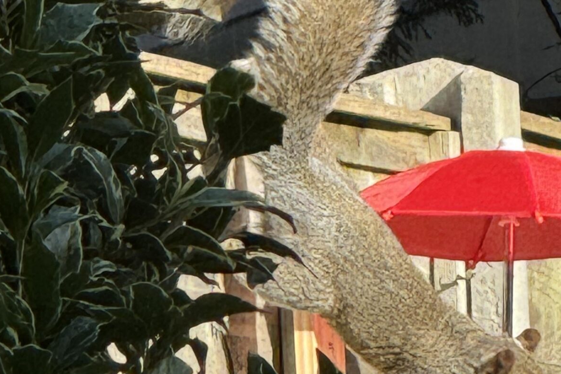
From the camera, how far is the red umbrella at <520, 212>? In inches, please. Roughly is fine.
51 in

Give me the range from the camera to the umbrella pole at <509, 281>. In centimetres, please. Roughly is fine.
138 cm

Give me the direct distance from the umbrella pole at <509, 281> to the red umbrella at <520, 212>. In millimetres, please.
96 mm

